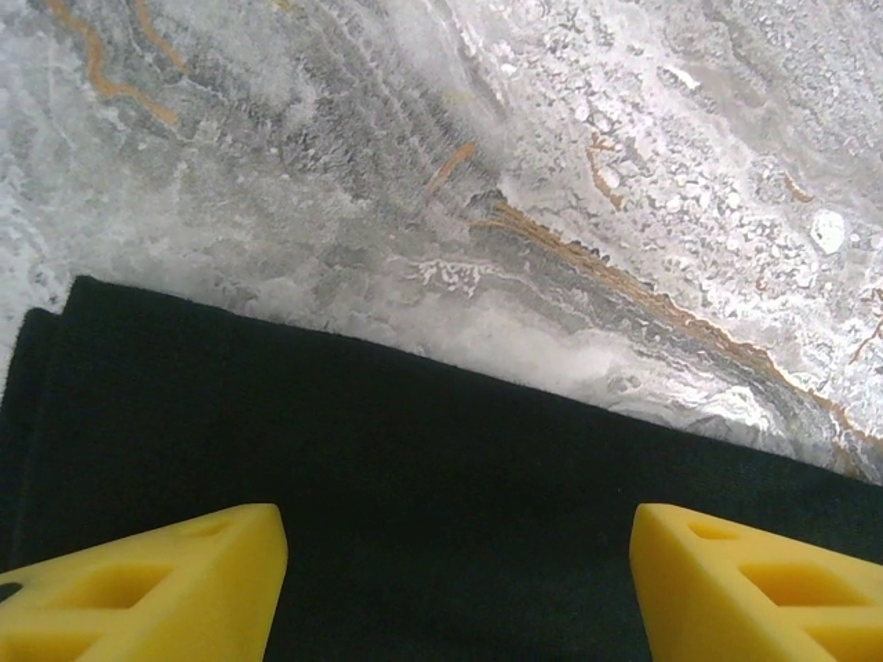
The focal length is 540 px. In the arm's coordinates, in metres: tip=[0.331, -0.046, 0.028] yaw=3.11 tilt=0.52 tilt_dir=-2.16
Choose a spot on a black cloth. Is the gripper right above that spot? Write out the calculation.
Black cloth: pixel (458, 504)
Spot straight below the gripper: (438, 512)
Gap right in the picture ≈ 0.005 m
Gap up in the picture ≈ 0.001 m
Picture right, in the arm's axes = (cos(yaw), sin(yaw)) = (cos(3.11), sin(3.11)) = (-1.000, 0.032)
Picture up, in the arm's axes = (-sin(yaw), cos(yaw)) = (-0.032, -1.000)
Move = gap right × picture right + gap up × picture up = 0.005 × (-1.000, 0.032) + 0.001 × (-0.032, -1.000) = (-0.005, -0.001) m
New position = tip + move = (0.331, -0.046) + (-0.005, -0.001) = (0.326, -0.047) m
Length of the move = √((-0.005)² + (-0.001)²) = 0.005 m
Lined up (within 0.02 m)? 0.005 < 0.02, so yes
